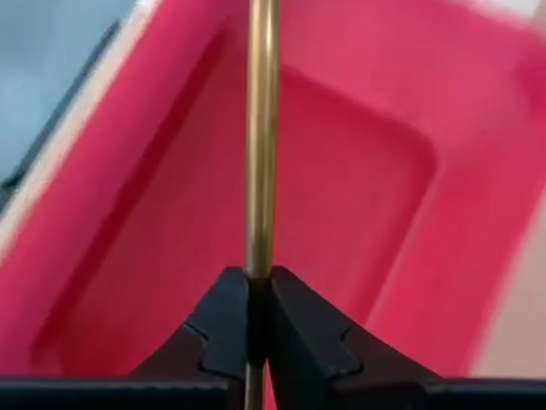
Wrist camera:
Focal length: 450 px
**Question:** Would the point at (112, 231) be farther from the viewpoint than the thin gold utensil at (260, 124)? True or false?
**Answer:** True.

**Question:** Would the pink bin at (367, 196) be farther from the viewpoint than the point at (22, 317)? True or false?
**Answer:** True.

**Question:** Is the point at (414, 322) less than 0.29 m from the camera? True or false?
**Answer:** True.

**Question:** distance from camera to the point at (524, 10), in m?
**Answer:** I'd estimate 0.205 m.

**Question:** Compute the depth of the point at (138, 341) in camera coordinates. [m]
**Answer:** About 0.164 m from the camera.

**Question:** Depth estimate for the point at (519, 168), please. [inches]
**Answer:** 5.9 in, roughly.

